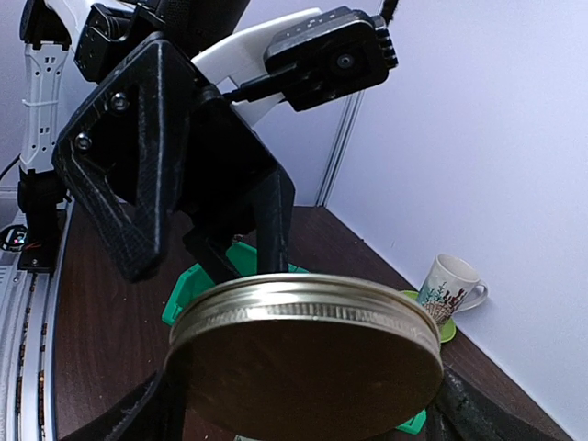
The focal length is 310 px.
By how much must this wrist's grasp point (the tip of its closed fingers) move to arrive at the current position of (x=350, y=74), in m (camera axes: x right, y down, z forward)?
(0.020, -0.114, 0.028)

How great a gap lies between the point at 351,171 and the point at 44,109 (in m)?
0.785

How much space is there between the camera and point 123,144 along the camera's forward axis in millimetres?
103

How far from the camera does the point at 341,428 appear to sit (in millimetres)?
85

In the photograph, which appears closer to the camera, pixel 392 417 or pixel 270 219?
pixel 392 417

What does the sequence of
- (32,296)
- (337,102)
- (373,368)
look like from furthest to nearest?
1. (337,102)
2. (32,296)
3. (373,368)

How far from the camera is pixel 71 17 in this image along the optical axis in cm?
19.6

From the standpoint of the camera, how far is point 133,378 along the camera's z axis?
0.998 feet

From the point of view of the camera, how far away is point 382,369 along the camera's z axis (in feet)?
0.222

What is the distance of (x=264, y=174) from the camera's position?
15.6 centimetres

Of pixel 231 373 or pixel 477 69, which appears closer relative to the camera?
pixel 231 373

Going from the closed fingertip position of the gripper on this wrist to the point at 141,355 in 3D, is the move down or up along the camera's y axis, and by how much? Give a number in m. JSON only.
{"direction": "down", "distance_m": 0.121}

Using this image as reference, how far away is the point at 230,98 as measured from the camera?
140 millimetres

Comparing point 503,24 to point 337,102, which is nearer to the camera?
point 503,24

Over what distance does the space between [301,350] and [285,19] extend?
0.430ft

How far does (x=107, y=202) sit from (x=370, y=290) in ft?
0.264

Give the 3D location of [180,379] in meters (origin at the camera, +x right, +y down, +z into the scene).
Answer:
(-0.033, 0.045, 0.074)

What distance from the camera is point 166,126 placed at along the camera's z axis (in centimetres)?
8.2

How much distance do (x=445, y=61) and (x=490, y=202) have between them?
0.359 m

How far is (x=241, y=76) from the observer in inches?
5.38

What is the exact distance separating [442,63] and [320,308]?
782 millimetres

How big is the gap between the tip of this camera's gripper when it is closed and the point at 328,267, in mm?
578

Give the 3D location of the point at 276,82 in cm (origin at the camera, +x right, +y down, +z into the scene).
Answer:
(-1.0, -5.8, 12.4)

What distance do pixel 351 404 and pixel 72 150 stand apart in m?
0.125

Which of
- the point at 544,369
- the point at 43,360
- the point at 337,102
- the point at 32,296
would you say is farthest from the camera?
the point at 337,102

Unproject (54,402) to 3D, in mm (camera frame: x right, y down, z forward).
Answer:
(-271, 205, 229)

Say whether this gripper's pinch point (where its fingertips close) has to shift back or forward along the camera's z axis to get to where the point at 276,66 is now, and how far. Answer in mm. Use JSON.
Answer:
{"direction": "forward", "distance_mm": 26}
